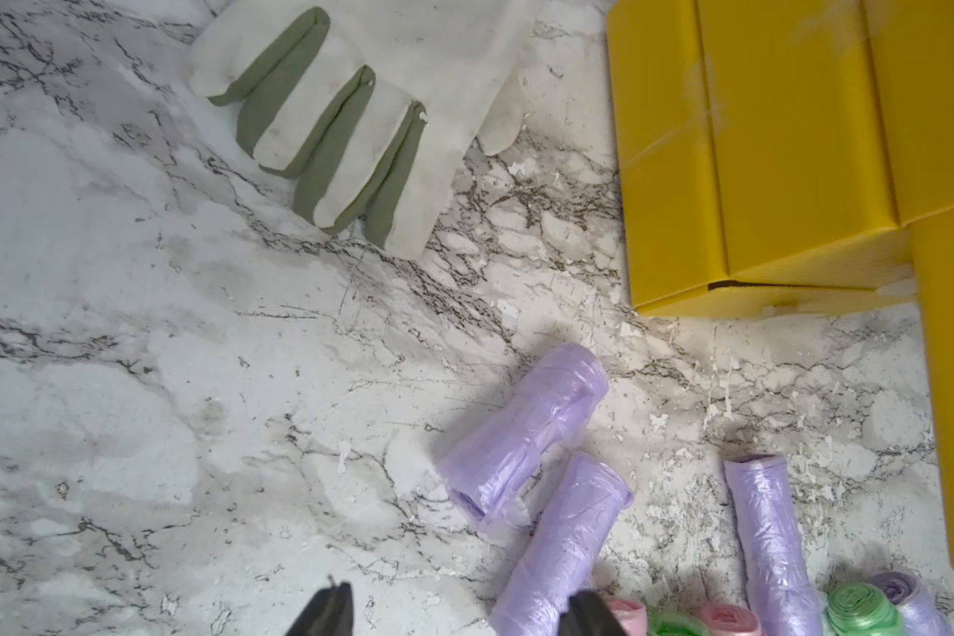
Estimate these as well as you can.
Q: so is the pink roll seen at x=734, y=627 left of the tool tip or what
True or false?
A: false
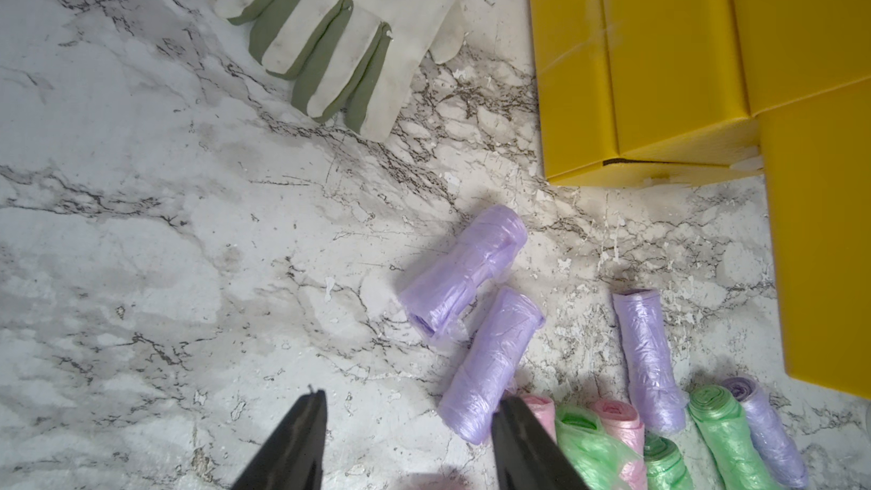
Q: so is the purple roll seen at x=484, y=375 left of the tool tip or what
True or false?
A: false
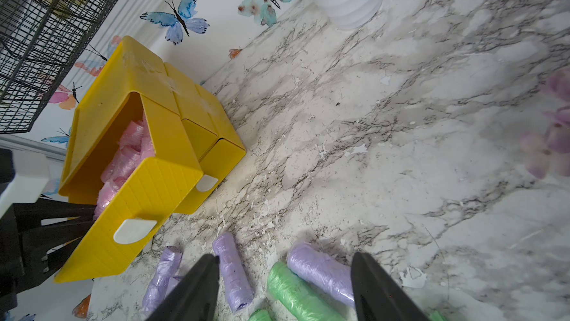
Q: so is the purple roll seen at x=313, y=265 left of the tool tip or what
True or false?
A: false
